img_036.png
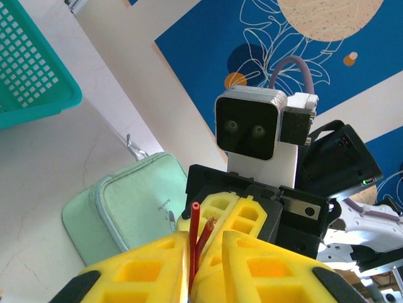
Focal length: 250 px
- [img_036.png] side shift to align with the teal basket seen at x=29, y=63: 10.5 in left
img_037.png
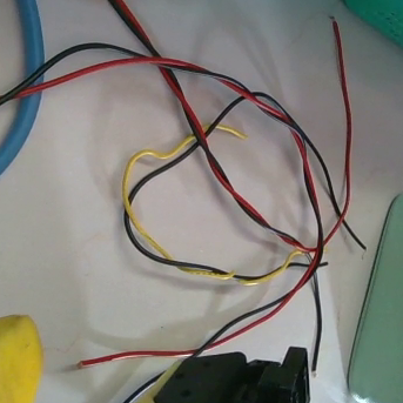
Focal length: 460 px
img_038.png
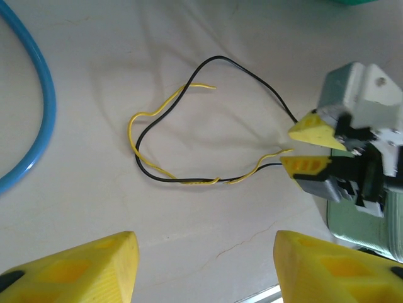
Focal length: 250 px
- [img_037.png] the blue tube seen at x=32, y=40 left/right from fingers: 3.9 in left
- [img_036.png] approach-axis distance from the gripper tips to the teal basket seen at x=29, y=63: 12.8 in
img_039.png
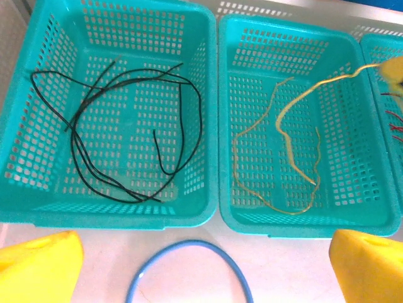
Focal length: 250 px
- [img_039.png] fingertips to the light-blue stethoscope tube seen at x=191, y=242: 12.0 in
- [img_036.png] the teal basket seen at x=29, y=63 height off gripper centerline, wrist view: 1.2 in up
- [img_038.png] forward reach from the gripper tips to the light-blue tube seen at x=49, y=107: 4.7 in
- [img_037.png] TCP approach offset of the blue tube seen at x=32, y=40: 6.5 in
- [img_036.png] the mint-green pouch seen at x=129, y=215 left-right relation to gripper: Left
